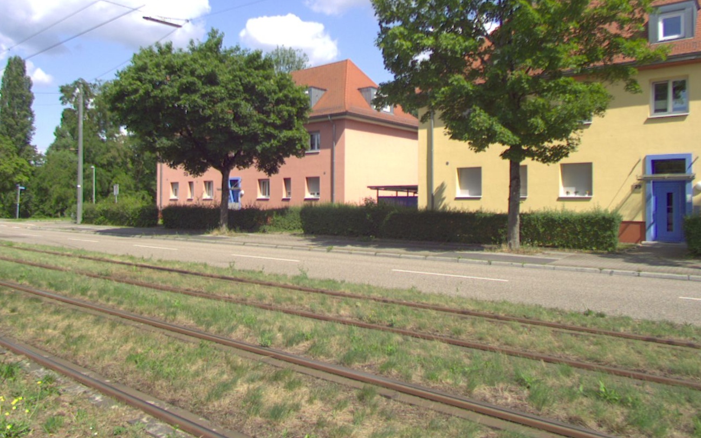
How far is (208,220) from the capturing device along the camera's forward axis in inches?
1197

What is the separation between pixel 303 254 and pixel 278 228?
9.31m

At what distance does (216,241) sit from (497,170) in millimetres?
12888

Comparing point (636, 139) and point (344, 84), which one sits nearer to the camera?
point (636, 139)

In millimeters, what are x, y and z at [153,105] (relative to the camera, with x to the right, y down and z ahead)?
(-9024, -5003, 23717)

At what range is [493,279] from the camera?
12.0 metres

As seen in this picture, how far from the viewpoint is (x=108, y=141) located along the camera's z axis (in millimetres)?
60296

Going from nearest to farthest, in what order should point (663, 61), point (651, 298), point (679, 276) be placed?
point (651, 298), point (679, 276), point (663, 61)

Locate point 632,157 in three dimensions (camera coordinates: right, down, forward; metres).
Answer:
(10.54, -2.29, 21.38)

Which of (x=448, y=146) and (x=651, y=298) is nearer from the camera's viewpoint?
(x=651, y=298)

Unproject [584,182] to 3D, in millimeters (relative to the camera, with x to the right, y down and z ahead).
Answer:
(9334, -1476, 22643)

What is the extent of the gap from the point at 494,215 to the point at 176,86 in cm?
1480

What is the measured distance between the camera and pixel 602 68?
19143mm

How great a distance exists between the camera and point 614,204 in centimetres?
2178

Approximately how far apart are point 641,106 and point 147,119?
2077 centimetres

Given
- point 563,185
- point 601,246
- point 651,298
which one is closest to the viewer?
point 651,298

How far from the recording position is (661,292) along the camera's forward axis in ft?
35.2

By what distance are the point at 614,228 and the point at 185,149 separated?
732 inches

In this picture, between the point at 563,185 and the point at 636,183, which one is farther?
the point at 563,185

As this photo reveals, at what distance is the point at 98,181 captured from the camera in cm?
6058

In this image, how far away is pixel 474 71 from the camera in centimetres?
1850

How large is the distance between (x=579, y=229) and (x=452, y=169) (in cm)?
786

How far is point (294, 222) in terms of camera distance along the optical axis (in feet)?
93.8
